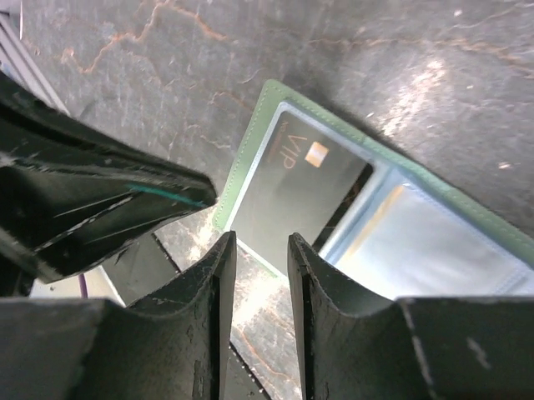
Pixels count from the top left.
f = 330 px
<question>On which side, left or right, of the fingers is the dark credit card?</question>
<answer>Right</answer>
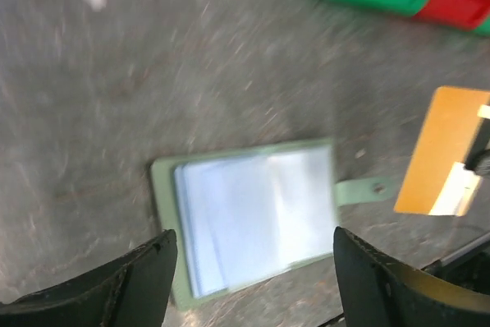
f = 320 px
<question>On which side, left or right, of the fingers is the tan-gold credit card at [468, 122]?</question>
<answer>Right</answer>
